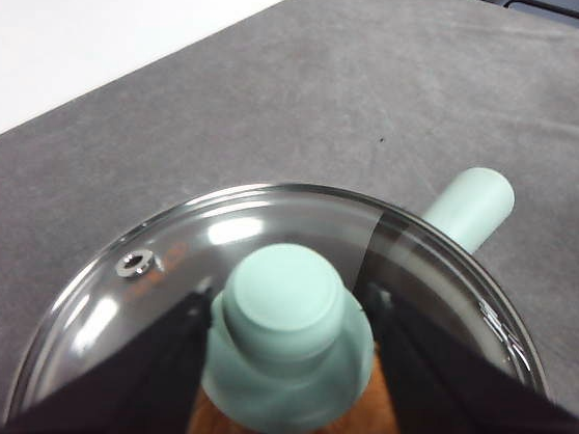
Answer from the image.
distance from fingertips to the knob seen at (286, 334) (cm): 1.6
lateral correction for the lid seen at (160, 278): left
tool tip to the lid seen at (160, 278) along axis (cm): 4.7
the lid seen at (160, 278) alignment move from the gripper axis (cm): 5.0 left / 2.3 down
